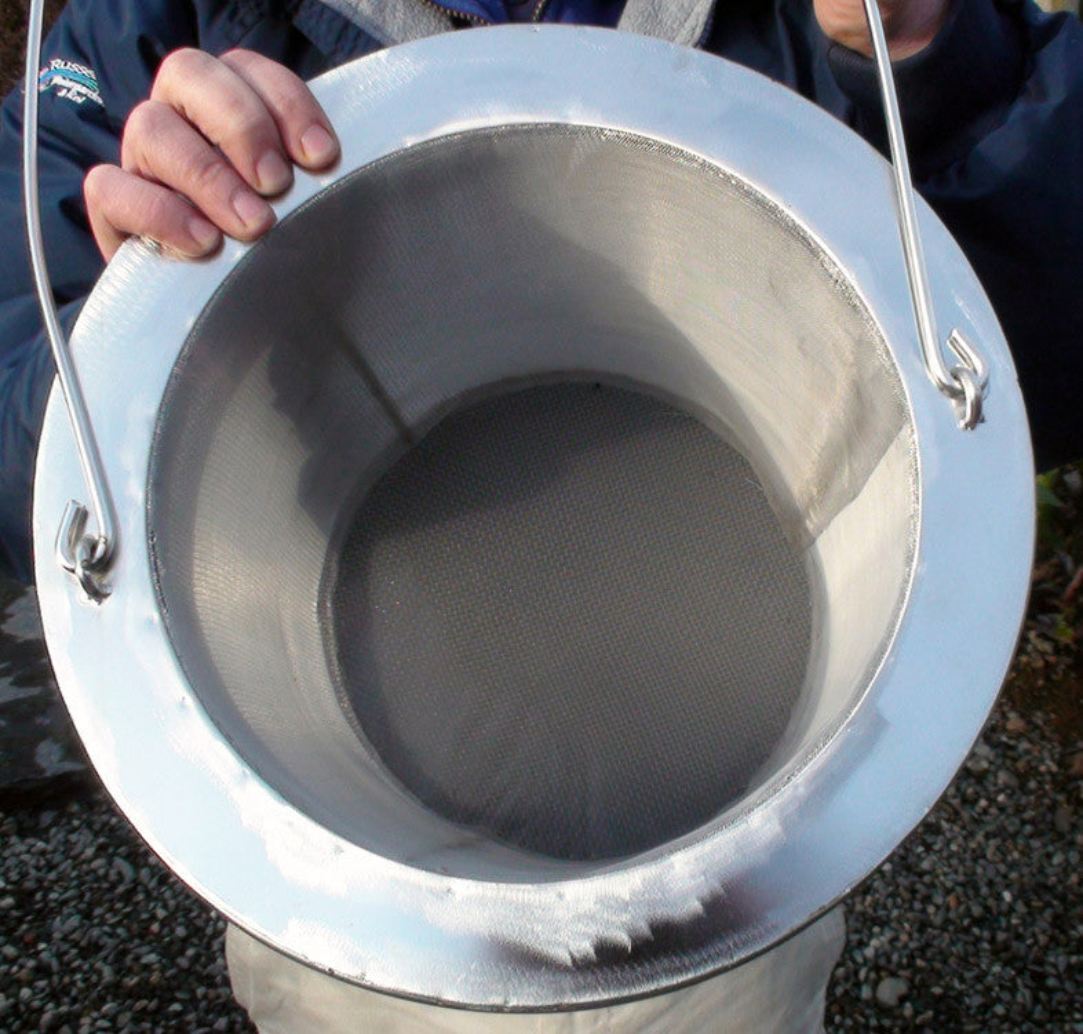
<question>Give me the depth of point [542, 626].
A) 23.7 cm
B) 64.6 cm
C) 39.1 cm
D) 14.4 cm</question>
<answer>B)</answer>
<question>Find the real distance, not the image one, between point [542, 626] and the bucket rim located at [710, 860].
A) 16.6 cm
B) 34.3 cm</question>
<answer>A)</answer>
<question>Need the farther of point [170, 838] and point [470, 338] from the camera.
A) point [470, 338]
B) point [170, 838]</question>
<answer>A)</answer>
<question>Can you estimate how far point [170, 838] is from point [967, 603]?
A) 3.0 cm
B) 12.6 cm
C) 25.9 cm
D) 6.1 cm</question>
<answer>C)</answer>
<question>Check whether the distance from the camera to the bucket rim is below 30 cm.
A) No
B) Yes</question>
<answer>A)</answer>
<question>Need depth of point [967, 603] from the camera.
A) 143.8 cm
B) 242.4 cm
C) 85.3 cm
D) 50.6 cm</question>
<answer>D)</answer>
